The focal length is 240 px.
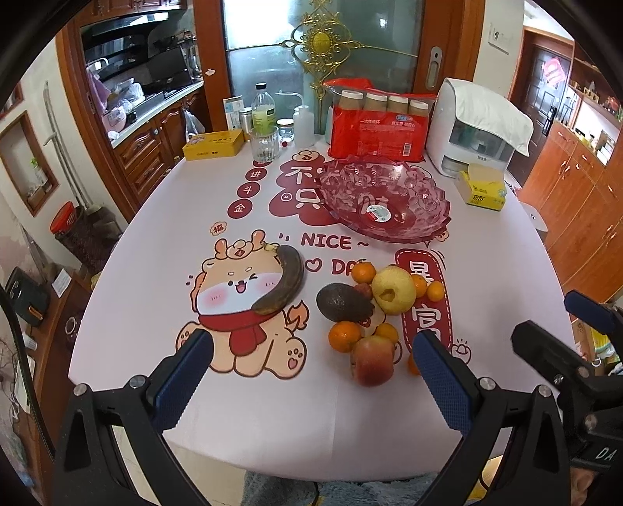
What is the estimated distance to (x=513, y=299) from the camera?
36.4 cm

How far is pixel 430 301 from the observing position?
36.9 cm

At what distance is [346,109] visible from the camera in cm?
49.6

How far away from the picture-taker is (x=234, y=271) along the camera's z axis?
40.4 cm

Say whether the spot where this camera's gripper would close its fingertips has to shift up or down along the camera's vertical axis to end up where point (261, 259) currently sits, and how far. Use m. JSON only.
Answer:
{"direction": "up", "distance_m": 0.044}

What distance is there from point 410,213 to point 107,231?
172.3 cm

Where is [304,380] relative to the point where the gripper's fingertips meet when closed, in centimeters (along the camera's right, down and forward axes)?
(-0.7, 12.6, 17.2)

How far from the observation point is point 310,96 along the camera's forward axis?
0.65m

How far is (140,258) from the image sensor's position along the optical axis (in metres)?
0.42

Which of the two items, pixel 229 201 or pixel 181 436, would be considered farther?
pixel 229 201

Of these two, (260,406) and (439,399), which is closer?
(439,399)

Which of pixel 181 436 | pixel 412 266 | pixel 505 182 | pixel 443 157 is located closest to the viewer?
pixel 181 436

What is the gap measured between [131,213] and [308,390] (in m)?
1.45

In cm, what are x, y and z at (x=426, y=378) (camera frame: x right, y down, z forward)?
(5.2, 5.1, 8.9)

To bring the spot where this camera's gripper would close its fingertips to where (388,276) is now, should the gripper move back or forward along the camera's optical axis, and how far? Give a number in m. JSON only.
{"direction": "forward", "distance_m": 0.197}

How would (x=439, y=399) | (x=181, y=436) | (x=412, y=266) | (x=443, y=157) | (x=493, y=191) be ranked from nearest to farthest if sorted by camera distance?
(x=439, y=399)
(x=181, y=436)
(x=412, y=266)
(x=493, y=191)
(x=443, y=157)

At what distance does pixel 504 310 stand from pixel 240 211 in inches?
23.13

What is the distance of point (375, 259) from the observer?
42.0 cm

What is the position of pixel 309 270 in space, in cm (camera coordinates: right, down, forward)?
(-0.1, 1.1, 40.6)

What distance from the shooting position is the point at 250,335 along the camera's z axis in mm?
339

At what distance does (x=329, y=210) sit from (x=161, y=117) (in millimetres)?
1660

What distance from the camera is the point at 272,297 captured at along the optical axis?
1.144 feet

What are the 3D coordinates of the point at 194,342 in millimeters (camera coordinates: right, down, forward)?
(-51, 35, 93)

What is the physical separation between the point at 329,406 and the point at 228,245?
0.33 m

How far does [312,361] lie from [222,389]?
0.445ft

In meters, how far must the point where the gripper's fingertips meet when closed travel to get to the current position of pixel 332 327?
0.19

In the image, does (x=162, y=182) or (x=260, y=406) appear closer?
(x=260, y=406)
